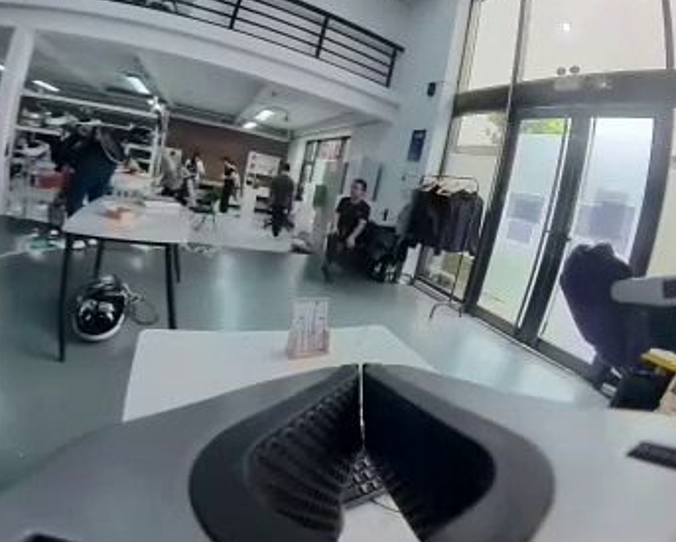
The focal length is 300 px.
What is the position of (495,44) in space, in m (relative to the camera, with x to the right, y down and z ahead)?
(2.109, -2.956, 2.925)

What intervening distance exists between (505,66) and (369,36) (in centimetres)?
224.8

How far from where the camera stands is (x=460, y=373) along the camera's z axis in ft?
7.10

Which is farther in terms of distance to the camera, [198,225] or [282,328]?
[198,225]

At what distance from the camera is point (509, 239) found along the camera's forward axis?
114.61 inches

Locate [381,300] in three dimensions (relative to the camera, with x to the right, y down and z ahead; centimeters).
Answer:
(48.8, 34.2, 337.7)

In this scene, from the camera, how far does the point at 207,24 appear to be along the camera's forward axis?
8.876 ft

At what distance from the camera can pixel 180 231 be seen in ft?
5.20

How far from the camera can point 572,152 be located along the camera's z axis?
2219mm

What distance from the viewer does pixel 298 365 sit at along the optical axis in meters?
0.70

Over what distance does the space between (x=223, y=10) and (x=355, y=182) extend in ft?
10.01

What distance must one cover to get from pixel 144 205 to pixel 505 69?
163.88 inches

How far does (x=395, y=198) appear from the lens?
414.6 centimetres

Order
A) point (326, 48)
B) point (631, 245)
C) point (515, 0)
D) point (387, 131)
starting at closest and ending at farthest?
1. point (631, 245)
2. point (515, 0)
3. point (326, 48)
4. point (387, 131)

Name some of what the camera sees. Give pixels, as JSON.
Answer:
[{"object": "keyboard", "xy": [355, 479]}]

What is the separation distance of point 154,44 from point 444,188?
391.2cm

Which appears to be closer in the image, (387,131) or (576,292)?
(576,292)

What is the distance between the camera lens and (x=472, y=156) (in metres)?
3.36
